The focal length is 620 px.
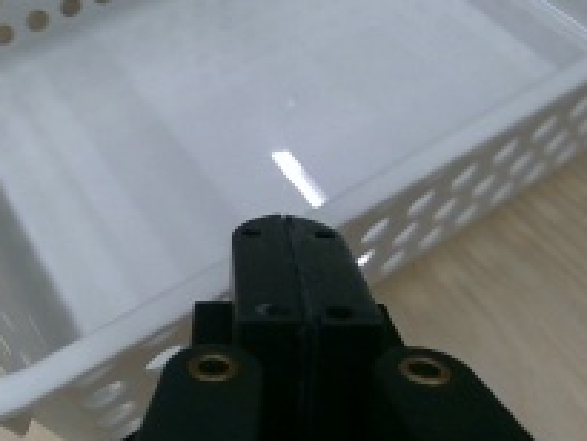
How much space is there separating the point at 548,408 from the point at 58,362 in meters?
0.137

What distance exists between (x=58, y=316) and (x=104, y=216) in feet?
0.122

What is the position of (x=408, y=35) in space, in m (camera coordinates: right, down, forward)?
(0.044, -0.073, 0.253)

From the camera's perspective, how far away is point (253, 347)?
76 millimetres

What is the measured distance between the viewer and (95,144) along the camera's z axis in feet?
0.707

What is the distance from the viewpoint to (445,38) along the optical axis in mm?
253

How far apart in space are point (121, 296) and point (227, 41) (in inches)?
4.59

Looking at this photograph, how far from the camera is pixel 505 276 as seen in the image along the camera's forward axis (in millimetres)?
195

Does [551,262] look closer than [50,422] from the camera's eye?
No

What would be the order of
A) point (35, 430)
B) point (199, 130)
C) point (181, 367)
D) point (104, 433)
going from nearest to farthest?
point (181, 367) < point (104, 433) < point (35, 430) < point (199, 130)

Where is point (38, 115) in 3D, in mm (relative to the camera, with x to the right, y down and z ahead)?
(-95, -39, 221)

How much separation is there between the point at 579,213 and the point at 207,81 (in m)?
0.136

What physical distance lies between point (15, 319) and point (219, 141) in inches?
3.62

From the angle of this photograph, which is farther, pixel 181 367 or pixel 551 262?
pixel 551 262

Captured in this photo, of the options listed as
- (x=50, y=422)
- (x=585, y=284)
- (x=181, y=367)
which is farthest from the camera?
(x=585, y=284)

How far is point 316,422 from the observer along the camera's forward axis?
7.7 cm

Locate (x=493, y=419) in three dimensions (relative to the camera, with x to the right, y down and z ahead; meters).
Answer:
(0.020, 0.020, 0.065)

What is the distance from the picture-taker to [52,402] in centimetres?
8.9

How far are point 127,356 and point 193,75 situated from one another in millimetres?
163

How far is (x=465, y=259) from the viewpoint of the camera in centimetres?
19.8

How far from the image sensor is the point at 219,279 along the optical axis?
0.321ft

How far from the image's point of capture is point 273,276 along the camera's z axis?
0.087 m

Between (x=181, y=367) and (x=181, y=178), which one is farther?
(x=181, y=178)
